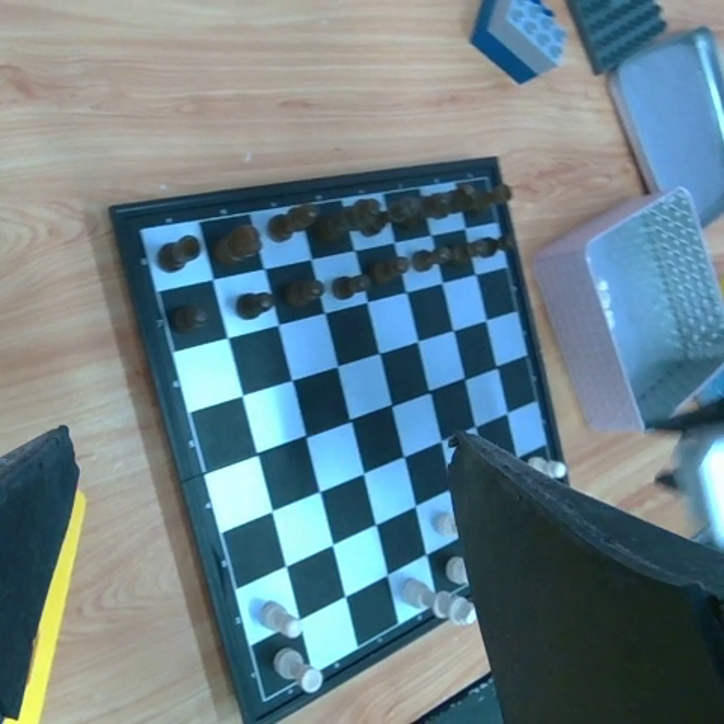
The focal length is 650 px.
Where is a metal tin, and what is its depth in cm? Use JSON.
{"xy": [667, 83], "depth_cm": 66.3}
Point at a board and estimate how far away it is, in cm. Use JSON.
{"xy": [320, 392], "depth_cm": 41.7}
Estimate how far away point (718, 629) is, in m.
0.06
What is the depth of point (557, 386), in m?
0.56
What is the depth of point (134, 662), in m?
0.37
